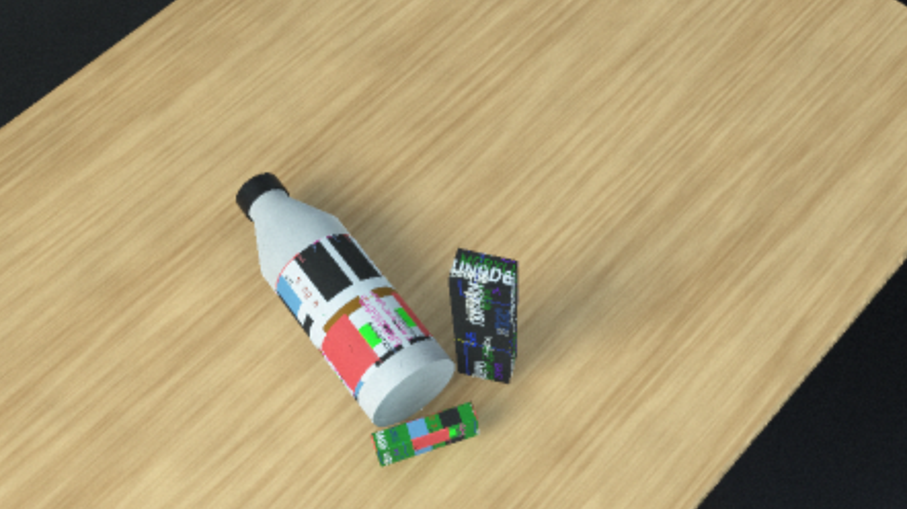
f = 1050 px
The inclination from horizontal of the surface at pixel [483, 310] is 90 degrees.
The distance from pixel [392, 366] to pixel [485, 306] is 7 centimetres.
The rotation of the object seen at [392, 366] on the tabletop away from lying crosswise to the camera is 54 degrees.
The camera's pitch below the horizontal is 61 degrees.
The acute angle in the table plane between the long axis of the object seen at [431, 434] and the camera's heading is 77 degrees.
